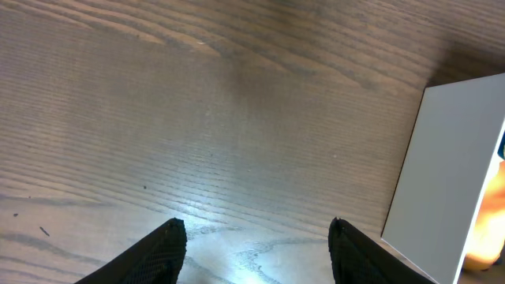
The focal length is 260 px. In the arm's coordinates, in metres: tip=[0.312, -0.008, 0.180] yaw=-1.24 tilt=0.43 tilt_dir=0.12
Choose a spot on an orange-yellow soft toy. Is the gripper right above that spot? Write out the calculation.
Orange-yellow soft toy: at (486, 239)
Spot straight below the gripper: (237, 166)
Error right in the picture ≈ 0.274 m
Error up in the picture ≈ -0.077 m
Picture right, in the arm's axes = (cos(yaw), sin(yaw)) = (cos(-1.24), sin(-1.24)) = (0.325, -0.946)
Picture up, in the arm's axes = (-sin(yaw), cos(yaw)) = (0.946, 0.325)
Move = error right × picture right + error up × picture up = 0.274 × (0.325, -0.946) + (-0.077) × (0.946, 0.325) = (0.016, -0.284) m
Target = tip + move = (0.312, -0.008) + (0.016, -0.284) = (0.328, -0.292) m
Distance to move = √(0.016² + (-0.284)²) = 0.284 m
Lined up (within 0.02 m)? 0.284 ≥ 0.02, so no
